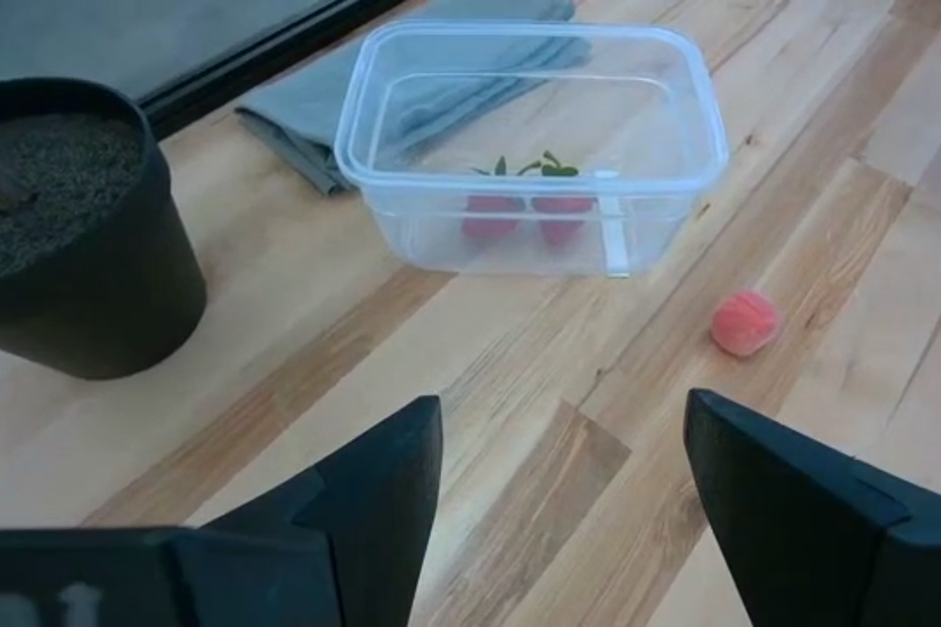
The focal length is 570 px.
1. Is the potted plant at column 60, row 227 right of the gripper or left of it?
left
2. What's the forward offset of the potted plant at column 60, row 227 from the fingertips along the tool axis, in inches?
approx. 5.0 in
